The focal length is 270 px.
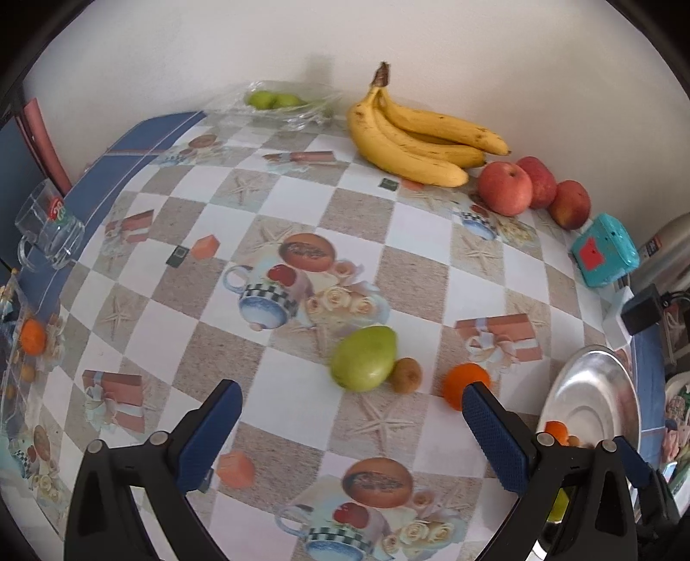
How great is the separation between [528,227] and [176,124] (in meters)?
0.645

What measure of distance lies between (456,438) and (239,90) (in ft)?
1.828

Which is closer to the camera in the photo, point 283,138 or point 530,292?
point 530,292

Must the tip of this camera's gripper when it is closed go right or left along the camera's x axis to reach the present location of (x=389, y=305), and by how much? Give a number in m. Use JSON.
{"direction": "right", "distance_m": 0.033}

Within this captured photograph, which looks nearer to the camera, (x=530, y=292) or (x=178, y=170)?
(x=530, y=292)

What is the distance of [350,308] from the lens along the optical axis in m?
0.217

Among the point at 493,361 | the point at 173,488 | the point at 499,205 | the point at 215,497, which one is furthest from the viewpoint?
the point at 499,205

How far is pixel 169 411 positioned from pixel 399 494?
0.189 meters

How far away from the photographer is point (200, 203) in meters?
0.252

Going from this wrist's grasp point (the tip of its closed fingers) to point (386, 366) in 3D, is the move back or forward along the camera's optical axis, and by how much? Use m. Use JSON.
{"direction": "forward", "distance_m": 0.040}

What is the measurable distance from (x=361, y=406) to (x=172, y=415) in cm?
15.2

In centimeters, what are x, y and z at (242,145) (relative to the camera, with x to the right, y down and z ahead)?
(-15.4, -22.8, 30.9)

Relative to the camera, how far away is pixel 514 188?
0.246 meters

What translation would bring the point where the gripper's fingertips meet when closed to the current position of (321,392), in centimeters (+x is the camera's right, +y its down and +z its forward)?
(-2.0, 3.0, 5.7)

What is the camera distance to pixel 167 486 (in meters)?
0.043

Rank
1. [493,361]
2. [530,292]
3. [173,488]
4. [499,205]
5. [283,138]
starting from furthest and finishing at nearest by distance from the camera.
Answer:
[283,138], [499,205], [530,292], [493,361], [173,488]

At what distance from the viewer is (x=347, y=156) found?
309 millimetres

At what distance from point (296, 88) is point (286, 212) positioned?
26.8 centimetres

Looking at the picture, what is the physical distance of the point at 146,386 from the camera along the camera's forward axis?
6.66 inches

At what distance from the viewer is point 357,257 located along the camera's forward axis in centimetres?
23.8

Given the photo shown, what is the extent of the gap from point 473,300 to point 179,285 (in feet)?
0.908

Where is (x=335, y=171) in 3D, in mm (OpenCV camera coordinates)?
(-17, -159, 288)

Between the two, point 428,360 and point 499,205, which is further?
point 499,205

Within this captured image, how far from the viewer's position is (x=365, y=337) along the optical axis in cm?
17.5

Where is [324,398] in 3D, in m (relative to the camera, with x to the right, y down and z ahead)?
(-0.018, 0.069, 0.185)

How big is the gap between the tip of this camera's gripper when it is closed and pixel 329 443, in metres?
0.078

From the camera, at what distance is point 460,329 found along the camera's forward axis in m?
0.217
